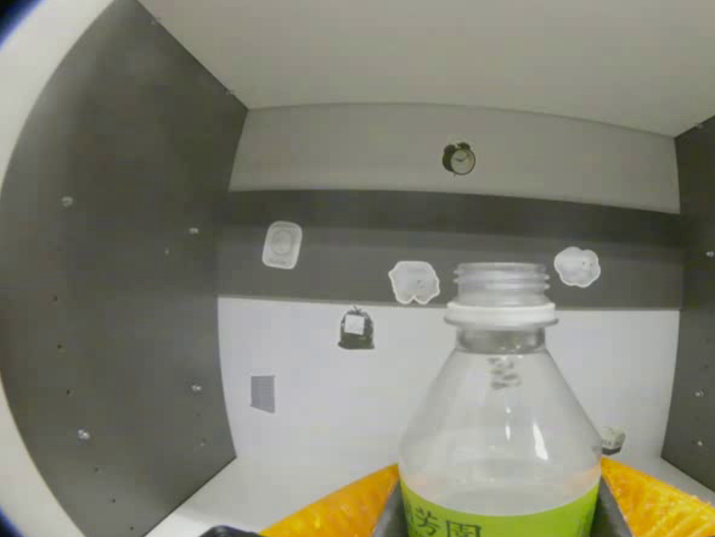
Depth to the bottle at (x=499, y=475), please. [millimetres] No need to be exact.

77

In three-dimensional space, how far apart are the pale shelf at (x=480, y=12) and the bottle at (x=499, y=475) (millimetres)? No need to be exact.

286

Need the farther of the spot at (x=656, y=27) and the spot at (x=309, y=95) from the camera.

spot at (x=309, y=95)

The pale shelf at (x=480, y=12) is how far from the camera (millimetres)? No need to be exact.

202

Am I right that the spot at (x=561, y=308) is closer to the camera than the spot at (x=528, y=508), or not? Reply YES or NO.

NO

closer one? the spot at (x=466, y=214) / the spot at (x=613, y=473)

spot at (x=613, y=473)

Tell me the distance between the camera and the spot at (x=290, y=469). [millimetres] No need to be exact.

363

